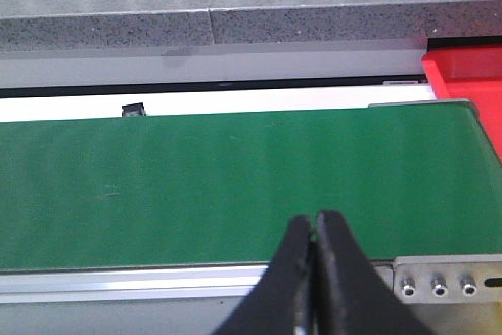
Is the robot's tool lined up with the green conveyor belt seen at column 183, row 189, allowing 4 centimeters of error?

Nope.

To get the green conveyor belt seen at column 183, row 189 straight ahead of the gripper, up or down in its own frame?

Down.

